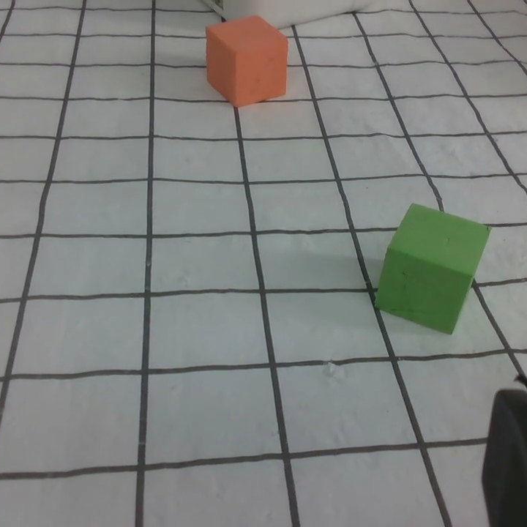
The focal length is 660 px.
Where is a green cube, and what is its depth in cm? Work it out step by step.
Location: (431, 268)
Edges: (411, 321), (448, 213)
Apparent size = √((448 − 411)² + (321 − 213)²) = 114 px
Actual size ≈ 4.8 cm
Distance = focal length × actual size / apparent size = 660 × 4.8 / 114 = 27.8 cm
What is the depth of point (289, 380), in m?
0.26
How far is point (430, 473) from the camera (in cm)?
23.1
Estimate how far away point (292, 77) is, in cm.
42.7
